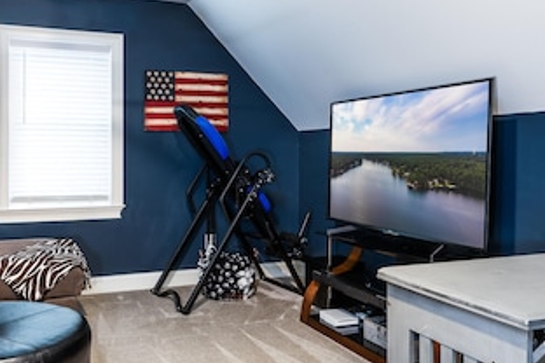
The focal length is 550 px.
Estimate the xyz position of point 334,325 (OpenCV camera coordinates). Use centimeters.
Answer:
(38, 90, 363)

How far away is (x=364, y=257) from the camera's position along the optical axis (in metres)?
4.55

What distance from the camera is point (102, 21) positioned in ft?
15.1

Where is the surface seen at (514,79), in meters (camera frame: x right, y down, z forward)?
(1.29, -0.56, 2.98)

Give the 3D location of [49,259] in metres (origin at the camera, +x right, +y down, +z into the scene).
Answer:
(-1.45, 0.50, 3.53)

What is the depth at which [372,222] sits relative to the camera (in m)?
3.77

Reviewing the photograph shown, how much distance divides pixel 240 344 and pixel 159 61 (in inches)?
103

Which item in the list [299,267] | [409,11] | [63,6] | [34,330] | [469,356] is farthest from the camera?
[299,267]

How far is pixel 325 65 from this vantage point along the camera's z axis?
4.19 metres

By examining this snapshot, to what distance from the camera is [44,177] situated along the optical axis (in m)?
4.54

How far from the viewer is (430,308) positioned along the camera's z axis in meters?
1.78

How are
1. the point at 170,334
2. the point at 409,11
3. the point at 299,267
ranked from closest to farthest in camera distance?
the point at 409,11 → the point at 170,334 → the point at 299,267

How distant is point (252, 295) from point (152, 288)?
35.2 inches

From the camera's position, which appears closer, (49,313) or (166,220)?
(49,313)

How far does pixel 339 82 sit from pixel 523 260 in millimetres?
2305

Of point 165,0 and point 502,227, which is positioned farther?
point 165,0

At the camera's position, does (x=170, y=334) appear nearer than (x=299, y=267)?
Yes

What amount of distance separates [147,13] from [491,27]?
3068 mm

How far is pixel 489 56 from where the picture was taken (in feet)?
9.78

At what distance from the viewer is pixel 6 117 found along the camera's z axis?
4368mm

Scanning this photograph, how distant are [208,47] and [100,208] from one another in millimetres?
1771

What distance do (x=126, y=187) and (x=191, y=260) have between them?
35.9 inches

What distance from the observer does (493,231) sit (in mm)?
3326
